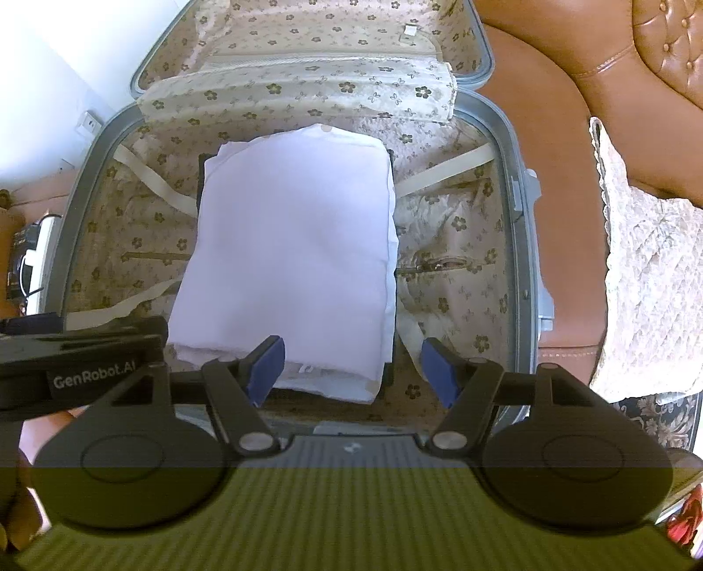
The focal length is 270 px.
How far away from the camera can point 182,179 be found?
0.361 meters

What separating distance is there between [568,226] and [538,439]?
406mm

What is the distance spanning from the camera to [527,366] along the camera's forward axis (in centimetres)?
18.5

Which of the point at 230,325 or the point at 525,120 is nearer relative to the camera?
the point at 230,325

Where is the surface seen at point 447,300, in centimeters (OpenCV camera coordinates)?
(9.6, 2.5, 28.3)

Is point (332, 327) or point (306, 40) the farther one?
point (306, 40)

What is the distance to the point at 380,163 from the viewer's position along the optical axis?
0.996ft

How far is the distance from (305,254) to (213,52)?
0.502 m

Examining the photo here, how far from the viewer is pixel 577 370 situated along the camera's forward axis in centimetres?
32.6

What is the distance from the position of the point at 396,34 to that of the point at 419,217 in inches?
13.81

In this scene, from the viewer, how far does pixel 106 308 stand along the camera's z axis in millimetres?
285

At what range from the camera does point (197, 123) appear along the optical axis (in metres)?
0.302

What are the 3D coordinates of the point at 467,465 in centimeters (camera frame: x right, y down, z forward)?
(2.5, 4.0, 4.9)

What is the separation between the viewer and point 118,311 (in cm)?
29.2

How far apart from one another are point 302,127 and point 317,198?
107 mm

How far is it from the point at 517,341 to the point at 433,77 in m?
0.262

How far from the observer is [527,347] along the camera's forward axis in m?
0.191

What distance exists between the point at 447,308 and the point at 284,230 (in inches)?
6.94

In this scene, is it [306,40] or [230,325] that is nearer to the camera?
[230,325]

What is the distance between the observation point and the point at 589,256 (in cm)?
33.1

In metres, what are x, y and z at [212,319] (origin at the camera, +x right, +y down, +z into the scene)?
(-0.129, 0.041, 0.252)
